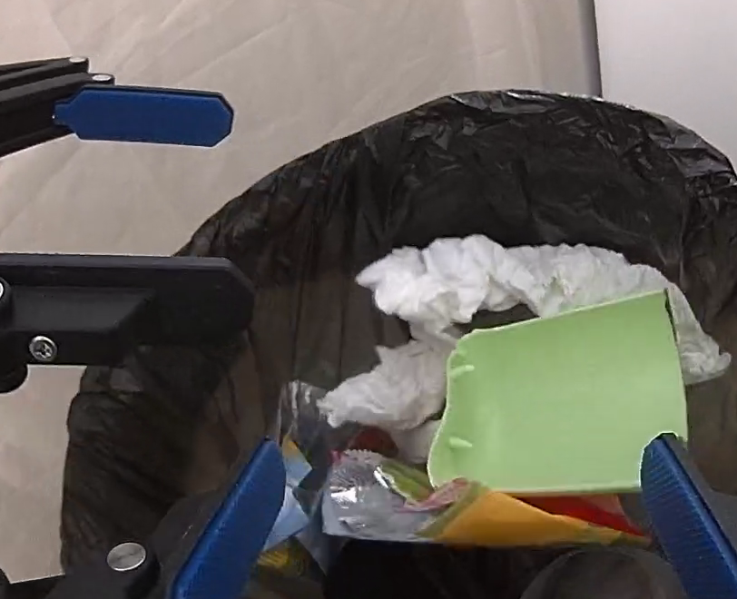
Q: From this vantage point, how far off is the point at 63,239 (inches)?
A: It's about 16.3 inches away.
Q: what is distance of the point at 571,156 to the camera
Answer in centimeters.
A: It's about 18.3 centimeters away.
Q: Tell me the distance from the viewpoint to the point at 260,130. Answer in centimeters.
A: Its depth is about 54.1 centimeters.
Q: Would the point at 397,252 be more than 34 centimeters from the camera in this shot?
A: No
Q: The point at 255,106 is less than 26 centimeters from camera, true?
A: No
